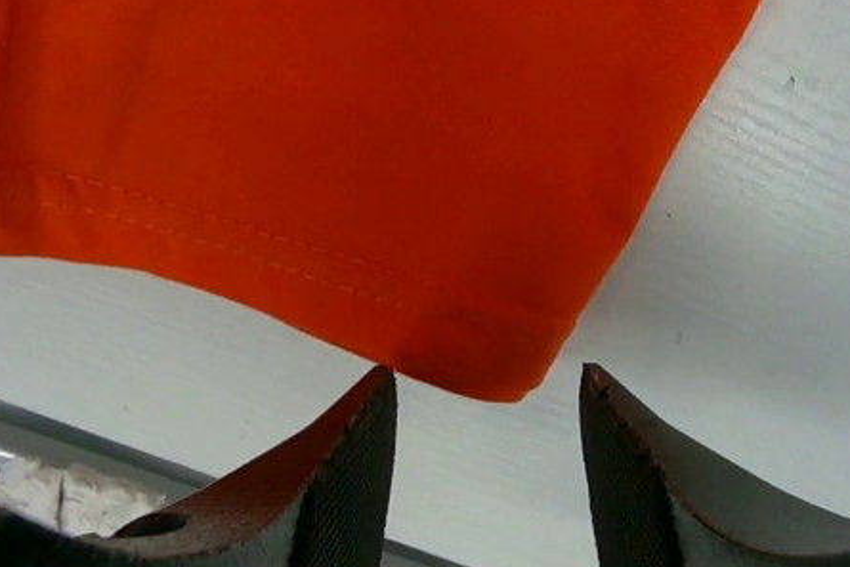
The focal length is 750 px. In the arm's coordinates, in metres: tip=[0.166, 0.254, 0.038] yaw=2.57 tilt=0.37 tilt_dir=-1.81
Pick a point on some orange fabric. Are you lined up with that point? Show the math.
Orange fabric: pixel (360, 73)
Where the gripper would land: (502, 309)
Error right in the picture ≈ -0.027 m
Error up in the picture ≈ 0.051 m
Picture right, in the arm's axes = (cos(yaw), sin(yaw)) = (cos(2.57), sin(2.57)) = (-0.841, 0.541)
Picture up, in the arm's axes = (-sin(yaw), cos(yaw)) = (-0.541, -0.841)
Move = error right × picture right + error up × picture up = -0.027 × (-0.841, 0.541) + 0.051 × (-0.541, -0.841) = (-0.005, -0.057) m
Target = tip + move = (0.166, 0.254) + (-0.005, -0.057) = (0.161, 0.197) m
Distance to move = √((-0.005)² + (-0.057)²) = 0.057 m
Lined up (within 0.02 m)? 0.057 ≥ 0.02, so no
